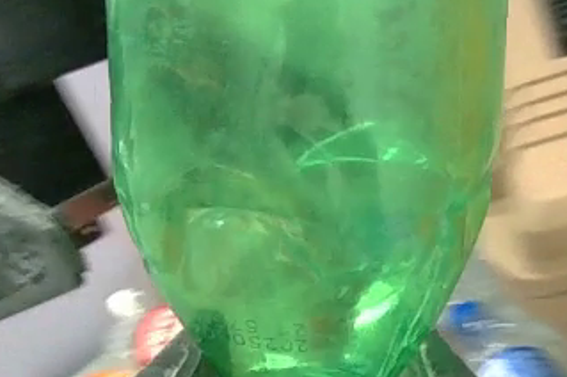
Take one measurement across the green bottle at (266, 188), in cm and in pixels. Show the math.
Real size ~ 5.5 cm
Edge pixels: (118, 188), (489, 188)
Size in the image = 489 - 118 = 371 px
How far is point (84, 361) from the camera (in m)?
0.796
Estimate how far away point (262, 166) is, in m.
0.102
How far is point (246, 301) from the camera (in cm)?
11.1
